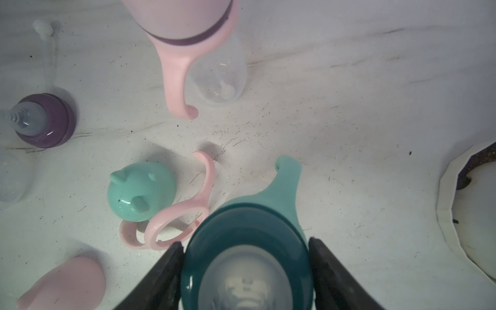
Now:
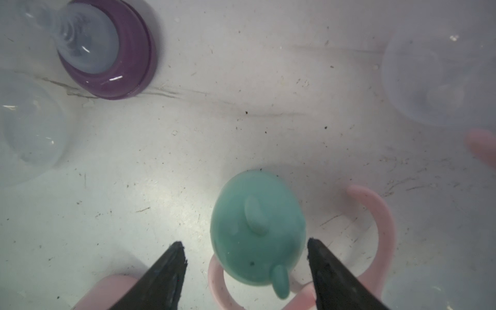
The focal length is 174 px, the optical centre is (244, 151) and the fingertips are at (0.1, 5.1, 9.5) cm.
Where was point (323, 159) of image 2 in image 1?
[181, 144]
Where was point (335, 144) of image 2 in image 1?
[185, 133]
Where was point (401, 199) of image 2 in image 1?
[230, 152]
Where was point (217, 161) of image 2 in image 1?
[121, 164]
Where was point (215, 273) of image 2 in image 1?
[123, 228]
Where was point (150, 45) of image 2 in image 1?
[67, 111]
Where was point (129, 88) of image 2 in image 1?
[60, 137]
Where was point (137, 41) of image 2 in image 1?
[58, 111]
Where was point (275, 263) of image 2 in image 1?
[135, 196]
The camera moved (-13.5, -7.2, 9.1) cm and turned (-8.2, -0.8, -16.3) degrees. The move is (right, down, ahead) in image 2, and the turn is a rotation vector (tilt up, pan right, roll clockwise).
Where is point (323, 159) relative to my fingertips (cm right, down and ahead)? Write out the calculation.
Match in image 1: (181, 144)
Lens distortion: small
With the camera's turn undone = (181, 144) rotated by (8.2, 0.8, 16.3) degrees = (190, 102)
Shift in x = 190 − 323 = -133 px
Pixels from centre = 190 − 244 = -54 px
Depth = (focal length × move right − pixels from centre × move ahead) ÷ shift = (174 × (-13.5) − (-54) × 9.1) ÷ (-133) = (-2349 − (-491.4)) ÷ (-133) = -1857.6 ÷ (-133) = 14.0 cm
Right of the camera = (x − centre x) × depth ÷ focal length = (323 − 244) × 14.0 ÷ 174 = 6.4 cm
Down from the camera = (y − centre y) × depth ÷ focal length = (159 − 151) × 14.0 ÷ 174 = 0.6 cm
Offset = (right, down, depth) − fingertips = (6.4, 0.6, 14.0) − (0.1, 5.1, 9.5) = (6.3, -4.5, 4.5) cm
Between the fingers? no
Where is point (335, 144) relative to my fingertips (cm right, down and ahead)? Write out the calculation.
Match in image 1: (185, 133)
Lens distortion: small
With the camera's turn undone = (185, 133) rotated by (8.2, 0.8, 16.3) degrees = (197, 92)
Shift in x = 197 − 335 = -138 px
Pixels from centre = 197 − 244 = -47 px
Depth = (focal length × move right − pixels from centre × move ahead) ÷ shift = (174 × (-13.5) − (-47) × 9.1) ÷ (-138) = (-2349 − (-427.7)) ÷ (-138) = -1921.3 ÷ (-138) = 13.9 cm
Right of the camera = (x − centre x) × depth ÷ focal length = (335 − 244) × 13.9 ÷ 174 = 7.3 cm
Down from the camera = (y − centre y) × depth ÷ focal length = (144 − 151) × 13.9 ÷ 174 = -0.6 cm
Offset = (right, down, depth) − fingertips = (7.3, -0.6, 13.9) − (0.1, 5.1, 9.5) = (7.2, -5.7, 4.4) cm
Between the fingers? no
